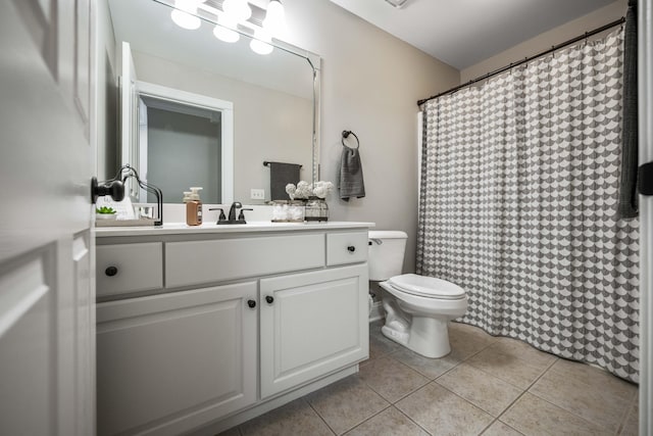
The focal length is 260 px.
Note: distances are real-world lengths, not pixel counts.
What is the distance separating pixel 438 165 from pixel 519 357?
58.9 inches

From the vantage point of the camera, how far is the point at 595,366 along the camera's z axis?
1.53 m

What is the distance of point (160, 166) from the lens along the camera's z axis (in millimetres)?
1317

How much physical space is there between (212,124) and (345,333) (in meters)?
1.33

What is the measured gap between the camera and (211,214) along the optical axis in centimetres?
145

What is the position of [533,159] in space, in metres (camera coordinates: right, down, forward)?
(1.39, -0.39, 1.75)

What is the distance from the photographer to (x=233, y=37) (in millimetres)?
1520

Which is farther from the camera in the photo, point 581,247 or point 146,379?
point 581,247

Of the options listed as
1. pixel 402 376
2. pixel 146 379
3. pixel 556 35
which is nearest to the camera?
pixel 146 379

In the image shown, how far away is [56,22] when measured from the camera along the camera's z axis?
295 mm

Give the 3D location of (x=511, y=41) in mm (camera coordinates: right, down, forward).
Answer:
(1622, -1546, 2275)

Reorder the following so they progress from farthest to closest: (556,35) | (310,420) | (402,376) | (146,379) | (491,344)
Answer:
(556,35), (491,344), (402,376), (310,420), (146,379)

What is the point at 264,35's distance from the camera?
1.62 meters

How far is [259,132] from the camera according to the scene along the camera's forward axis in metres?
1.60

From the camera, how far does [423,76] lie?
8.04 feet

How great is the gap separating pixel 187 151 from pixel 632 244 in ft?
7.96

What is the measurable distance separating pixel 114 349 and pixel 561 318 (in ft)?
7.51

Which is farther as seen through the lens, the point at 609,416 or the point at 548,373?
the point at 548,373

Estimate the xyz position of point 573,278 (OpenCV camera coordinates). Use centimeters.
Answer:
(152, 37, 159)

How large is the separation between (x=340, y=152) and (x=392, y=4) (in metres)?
1.09

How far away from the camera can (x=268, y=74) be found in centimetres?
166

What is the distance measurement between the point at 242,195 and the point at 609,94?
2.17m

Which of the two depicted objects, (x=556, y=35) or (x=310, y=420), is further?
(x=556, y=35)
